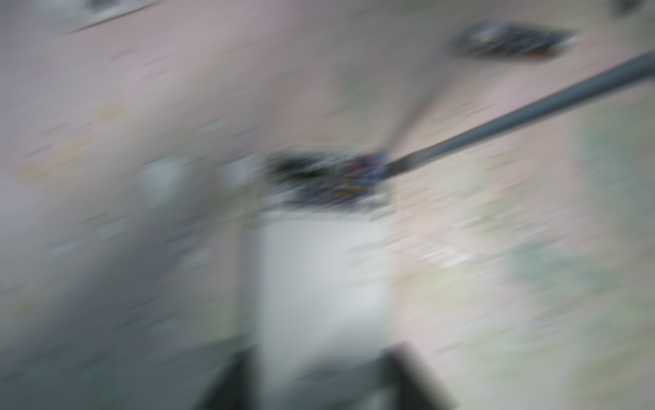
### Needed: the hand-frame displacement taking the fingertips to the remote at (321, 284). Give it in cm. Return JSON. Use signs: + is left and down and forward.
{"left_cm": -0.2, "down_cm": -3.0, "forward_cm": 0.6}

